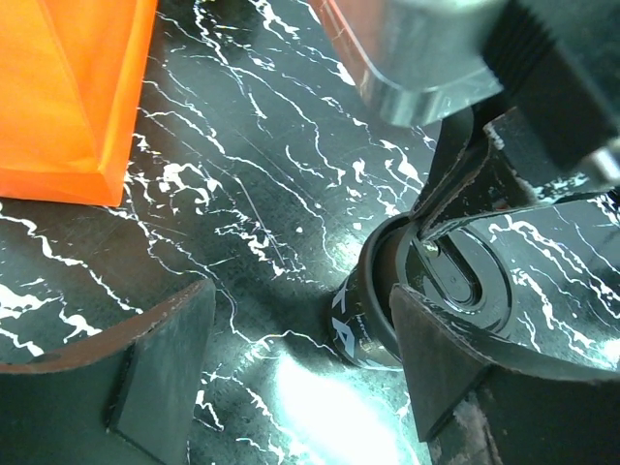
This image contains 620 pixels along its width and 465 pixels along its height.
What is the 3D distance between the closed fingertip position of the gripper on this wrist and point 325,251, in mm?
143

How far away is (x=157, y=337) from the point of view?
8.6 centimetres

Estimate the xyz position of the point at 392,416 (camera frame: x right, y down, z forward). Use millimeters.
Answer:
(57, 126, 263)

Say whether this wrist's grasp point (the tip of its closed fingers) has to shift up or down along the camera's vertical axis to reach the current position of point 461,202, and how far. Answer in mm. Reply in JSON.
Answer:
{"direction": "up", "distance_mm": 32}

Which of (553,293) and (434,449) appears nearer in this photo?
(434,449)

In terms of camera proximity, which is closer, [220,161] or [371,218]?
[220,161]

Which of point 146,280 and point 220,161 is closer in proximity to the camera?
point 146,280

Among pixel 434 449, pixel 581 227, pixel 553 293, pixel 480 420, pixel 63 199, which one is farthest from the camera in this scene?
pixel 581 227

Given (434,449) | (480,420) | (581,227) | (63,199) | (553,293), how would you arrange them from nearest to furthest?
(480,420) → (434,449) → (63,199) → (553,293) → (581,227)

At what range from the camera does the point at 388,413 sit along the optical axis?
0.263 m

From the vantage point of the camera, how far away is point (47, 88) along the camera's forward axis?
0.153m

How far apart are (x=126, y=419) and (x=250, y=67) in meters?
0.320

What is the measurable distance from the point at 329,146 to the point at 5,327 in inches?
10.17

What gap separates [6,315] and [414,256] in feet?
0.772

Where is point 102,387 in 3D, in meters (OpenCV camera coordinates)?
(-0.035, 0.026, 0.063)

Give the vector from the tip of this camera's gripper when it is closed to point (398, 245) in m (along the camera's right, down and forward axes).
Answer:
(0.043, -0.015, 0.031)

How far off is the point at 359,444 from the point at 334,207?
172 mm

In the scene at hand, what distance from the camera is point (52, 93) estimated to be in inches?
6.12

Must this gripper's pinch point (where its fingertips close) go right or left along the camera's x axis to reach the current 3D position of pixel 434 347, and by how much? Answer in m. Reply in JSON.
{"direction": "right", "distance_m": 0.034}

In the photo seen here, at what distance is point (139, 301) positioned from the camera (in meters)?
0.243

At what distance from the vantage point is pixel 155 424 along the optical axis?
0.282ft

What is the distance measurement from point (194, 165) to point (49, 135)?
11.3 centimetres

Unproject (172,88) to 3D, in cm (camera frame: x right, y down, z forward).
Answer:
(-11.2, -11.9, 30.3)

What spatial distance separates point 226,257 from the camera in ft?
0.881

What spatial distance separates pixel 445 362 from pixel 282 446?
18.5 cm

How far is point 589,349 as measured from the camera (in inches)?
13.04

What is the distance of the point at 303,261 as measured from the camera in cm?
28.4
